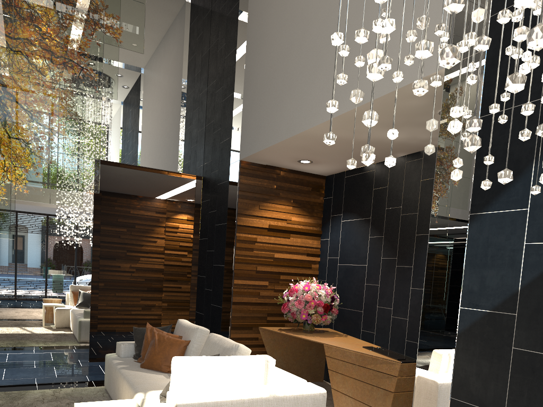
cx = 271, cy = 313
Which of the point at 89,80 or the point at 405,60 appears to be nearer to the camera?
the point at 405,60

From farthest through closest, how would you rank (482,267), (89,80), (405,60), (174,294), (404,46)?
(174,294) → (89,80) → (404,46) → (482,267) → (405,60)

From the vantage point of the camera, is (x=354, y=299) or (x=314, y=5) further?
(x=354, y=299)

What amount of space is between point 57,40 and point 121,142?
1467mm

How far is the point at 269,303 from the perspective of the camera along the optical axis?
612 centimetres

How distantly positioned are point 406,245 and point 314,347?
1853 mm

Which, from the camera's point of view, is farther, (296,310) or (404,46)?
(296,310)

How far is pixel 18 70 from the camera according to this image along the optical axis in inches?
193

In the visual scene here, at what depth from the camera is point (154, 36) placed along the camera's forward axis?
20.9 ft

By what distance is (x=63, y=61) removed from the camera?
200 inches

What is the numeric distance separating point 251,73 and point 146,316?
223 inches

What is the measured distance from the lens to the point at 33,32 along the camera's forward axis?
4.92 metres

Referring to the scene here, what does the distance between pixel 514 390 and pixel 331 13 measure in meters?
3.50

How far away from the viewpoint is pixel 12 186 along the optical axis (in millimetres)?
5775

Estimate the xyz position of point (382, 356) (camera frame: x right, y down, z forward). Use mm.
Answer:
(1008, 392, 4150)

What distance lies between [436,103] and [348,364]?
7.76 feet

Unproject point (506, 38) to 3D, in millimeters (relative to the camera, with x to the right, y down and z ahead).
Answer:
(1297, -1517, 2528)

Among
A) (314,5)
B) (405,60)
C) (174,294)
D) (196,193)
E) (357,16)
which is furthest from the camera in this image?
(174,294)

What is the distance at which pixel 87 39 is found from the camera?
5162 millimetres

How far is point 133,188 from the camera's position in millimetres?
8438

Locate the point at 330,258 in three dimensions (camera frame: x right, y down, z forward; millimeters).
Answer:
(792, -743, 6182)

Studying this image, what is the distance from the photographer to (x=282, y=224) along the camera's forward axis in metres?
6.08

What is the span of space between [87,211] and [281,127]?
9.91 ft
